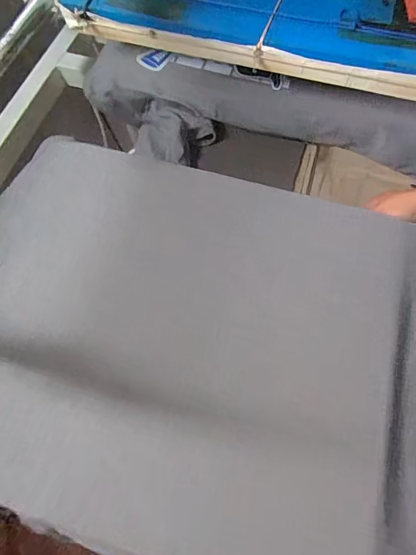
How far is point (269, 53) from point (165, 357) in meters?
0.394

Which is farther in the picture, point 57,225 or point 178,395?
point 57,225

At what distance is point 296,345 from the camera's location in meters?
0.482

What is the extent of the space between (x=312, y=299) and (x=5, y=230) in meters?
0.408

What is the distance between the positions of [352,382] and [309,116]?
0.376 m

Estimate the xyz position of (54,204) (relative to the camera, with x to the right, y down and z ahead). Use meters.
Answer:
(-0.206, -0.104, 0.541)

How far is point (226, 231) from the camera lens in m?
0.501

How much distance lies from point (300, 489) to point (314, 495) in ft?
0.044

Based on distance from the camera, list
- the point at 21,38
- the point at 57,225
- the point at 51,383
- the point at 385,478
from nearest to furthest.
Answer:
the point at 385,478
the point at 51,383
the point at 57,225
the point at 21,38

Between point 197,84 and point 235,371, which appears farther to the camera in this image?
point 197,84

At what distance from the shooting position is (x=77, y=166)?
0.552 meters

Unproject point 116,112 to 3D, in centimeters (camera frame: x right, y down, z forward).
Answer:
(-16.9, -30.5, 69.1)

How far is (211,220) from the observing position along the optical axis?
0.505m

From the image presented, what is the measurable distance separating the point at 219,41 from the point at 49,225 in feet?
1.083

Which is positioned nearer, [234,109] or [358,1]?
[358,1]

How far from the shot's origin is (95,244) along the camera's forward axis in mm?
520

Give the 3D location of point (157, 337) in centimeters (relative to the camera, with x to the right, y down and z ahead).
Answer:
(-5.6, 6.1, 48.9)

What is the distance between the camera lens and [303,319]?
0.485 meters

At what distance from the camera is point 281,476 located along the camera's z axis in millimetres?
444

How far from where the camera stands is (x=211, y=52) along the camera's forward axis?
1.640 ft

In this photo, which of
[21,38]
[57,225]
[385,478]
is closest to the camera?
[385,478]

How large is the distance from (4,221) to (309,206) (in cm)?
41.1

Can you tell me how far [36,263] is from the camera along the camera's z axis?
52.2 centimetres
